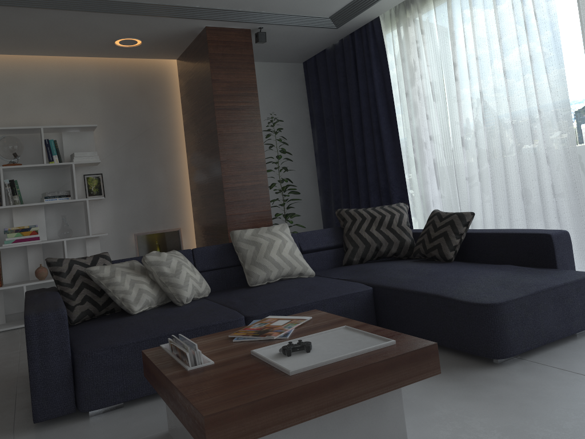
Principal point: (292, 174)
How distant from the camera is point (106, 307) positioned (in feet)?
9.67

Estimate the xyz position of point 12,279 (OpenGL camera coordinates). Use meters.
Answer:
(-2.65, -0.99, -4.77)

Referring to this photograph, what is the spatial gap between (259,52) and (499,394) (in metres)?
4.49

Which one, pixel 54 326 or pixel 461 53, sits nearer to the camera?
pixel 54 326

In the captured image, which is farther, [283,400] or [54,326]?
[54,326]

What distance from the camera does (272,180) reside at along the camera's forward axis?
6.00 metres

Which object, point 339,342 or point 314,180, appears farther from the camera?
point 314,180

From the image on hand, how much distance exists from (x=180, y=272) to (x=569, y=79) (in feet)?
9.64

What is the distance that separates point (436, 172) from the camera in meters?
4.52

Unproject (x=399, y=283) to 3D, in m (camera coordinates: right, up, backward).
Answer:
(0.62, -0.63, -2.93)

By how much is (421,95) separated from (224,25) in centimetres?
195

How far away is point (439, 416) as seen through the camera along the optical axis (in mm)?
1879

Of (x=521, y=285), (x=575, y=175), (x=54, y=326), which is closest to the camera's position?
(x=54, y=326)

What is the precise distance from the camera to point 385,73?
16.4 feet

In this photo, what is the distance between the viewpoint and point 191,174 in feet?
17.9

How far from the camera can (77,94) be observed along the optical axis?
521cm

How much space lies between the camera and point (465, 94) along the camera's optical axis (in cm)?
421

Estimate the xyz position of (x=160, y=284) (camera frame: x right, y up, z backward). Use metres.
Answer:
(-0.79, -0.66, -3.00)

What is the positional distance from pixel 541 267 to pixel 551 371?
3.05ft

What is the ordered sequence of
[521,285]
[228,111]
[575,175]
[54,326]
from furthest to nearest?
[228,111]
[575,175]
[521,285]
[54,326]

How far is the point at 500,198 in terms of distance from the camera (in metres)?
3.99

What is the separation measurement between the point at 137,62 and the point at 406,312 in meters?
4.10

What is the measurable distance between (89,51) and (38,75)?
22.5 inches
